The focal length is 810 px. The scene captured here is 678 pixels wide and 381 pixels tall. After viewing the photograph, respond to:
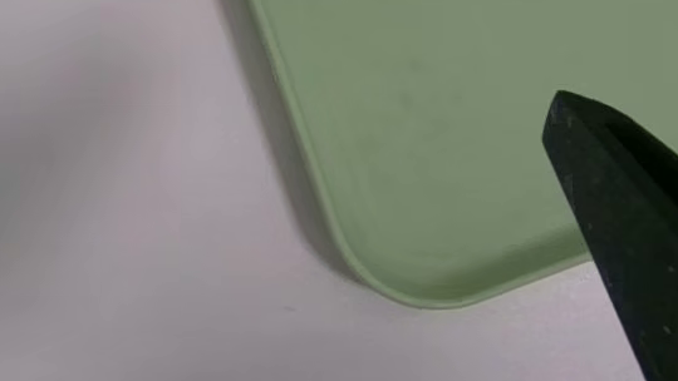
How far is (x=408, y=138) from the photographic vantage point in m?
0.25

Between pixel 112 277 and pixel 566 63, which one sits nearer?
pixel 112 277

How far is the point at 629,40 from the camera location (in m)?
0.27

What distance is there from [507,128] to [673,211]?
0.522ft

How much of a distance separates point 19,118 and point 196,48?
2.24 inches

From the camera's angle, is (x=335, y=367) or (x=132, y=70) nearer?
(x=132, y=70)

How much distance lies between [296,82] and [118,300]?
0.09 meters

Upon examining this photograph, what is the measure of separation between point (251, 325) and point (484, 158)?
0.285 ft

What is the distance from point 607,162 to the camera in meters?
0.11

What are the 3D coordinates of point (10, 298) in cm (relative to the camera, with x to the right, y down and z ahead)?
(-9.7, 3.3, 23.0)

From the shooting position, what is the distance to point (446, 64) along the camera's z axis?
25.4 centimetres

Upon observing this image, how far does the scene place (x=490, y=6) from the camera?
256 mm

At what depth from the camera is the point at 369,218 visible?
252 mm

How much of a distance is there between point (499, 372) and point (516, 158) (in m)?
0.07

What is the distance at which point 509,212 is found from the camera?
0.26 m

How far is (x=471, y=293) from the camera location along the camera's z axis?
0.26 metres

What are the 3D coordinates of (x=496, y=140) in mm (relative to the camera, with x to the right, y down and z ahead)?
(46, -16, 260)

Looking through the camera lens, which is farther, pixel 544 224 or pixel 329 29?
pixel 544 224

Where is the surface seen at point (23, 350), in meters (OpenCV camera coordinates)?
(-0.094, 0.048, 0.233)

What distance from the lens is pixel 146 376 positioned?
242 mm

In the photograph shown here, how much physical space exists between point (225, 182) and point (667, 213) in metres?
0.16
